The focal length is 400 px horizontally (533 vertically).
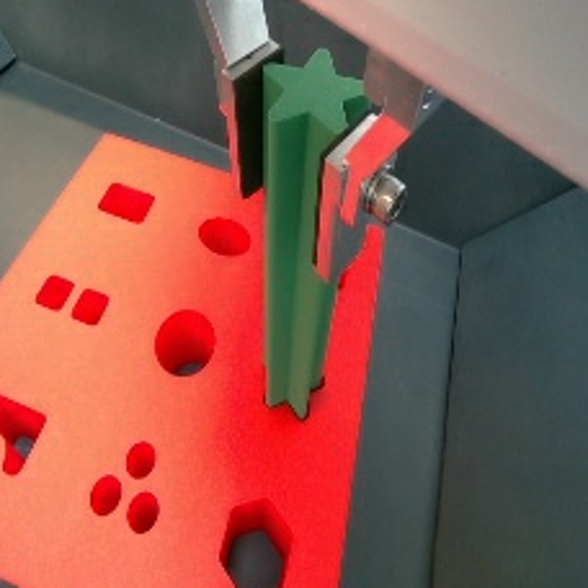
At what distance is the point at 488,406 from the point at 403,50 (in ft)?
0.781

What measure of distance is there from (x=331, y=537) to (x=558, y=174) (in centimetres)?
27.1

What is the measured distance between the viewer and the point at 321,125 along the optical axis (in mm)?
125

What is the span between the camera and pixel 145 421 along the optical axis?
212mm

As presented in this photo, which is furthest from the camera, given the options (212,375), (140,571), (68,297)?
(68,297)

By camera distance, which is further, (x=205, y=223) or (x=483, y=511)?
(x=205, y=223)

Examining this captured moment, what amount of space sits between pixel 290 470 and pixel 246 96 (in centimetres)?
14.2

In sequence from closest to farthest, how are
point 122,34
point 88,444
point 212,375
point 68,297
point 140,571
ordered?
point 140,571
point 88,444
point 212,375
point 68,297
point 122,34

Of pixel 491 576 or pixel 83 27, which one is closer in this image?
pixel 491 576

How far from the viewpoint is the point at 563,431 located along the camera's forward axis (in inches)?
8.98

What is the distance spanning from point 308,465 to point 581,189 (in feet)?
0.851

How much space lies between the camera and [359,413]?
23.0 centimetres

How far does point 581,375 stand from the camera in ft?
0.780

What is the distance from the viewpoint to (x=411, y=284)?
342mm

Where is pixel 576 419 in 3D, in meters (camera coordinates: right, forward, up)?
(0.156, 0.228, -0.052)

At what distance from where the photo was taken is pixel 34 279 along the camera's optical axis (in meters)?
0.244

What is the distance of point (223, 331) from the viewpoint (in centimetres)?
24.4

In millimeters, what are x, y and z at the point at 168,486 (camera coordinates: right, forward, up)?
(-63, 199, -72)

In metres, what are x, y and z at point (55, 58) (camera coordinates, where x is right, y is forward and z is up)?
(-0.248, 0.402, 0.184)

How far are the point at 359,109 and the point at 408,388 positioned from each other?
19.9 cm

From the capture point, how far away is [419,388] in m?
0.299

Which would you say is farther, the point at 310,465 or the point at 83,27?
the point at 83,27

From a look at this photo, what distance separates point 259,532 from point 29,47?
1.411 ft
